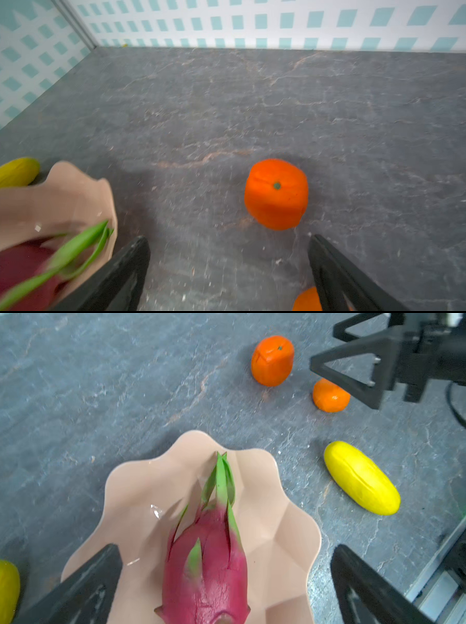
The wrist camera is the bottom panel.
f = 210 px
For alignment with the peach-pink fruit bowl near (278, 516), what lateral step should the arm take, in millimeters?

70 right

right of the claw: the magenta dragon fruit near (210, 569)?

No.

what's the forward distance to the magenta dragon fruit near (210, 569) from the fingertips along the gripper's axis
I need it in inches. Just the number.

2.3

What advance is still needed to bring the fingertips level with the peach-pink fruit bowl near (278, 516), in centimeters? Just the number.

13.1

